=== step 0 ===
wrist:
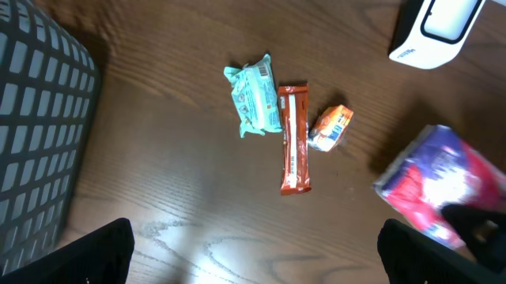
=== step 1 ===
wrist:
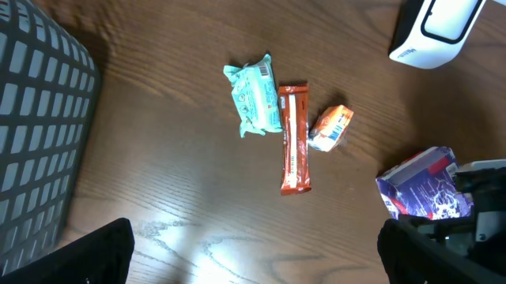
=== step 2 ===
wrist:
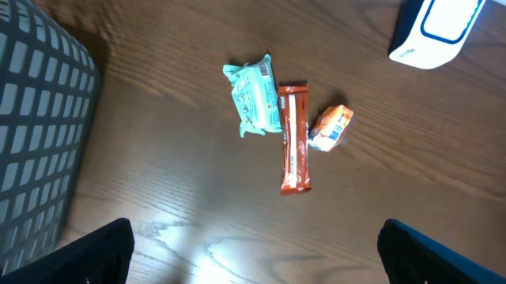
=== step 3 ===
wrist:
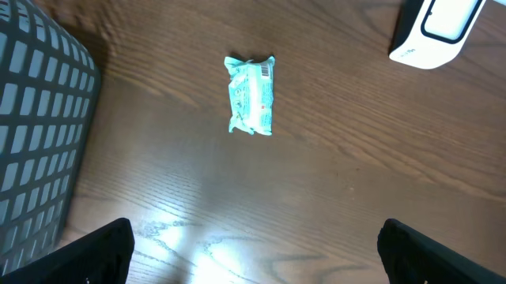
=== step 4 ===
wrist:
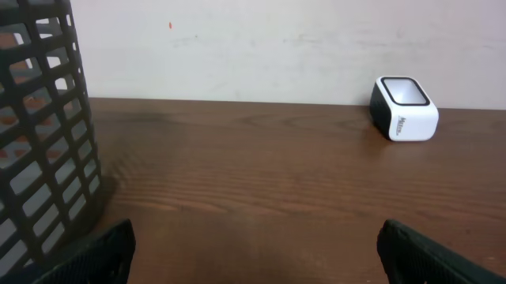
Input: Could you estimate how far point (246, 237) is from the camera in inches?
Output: 11 inches
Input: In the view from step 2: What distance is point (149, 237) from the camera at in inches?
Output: 17 inches
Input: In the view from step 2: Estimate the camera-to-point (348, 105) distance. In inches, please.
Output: 17 inches
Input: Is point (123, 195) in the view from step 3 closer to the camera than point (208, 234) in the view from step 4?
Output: no
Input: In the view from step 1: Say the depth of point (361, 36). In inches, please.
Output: 17 inches
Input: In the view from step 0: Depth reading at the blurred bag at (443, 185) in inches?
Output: 15 inches
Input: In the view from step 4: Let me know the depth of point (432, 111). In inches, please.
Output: 18 inches
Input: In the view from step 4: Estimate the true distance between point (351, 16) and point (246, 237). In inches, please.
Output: 18 inches
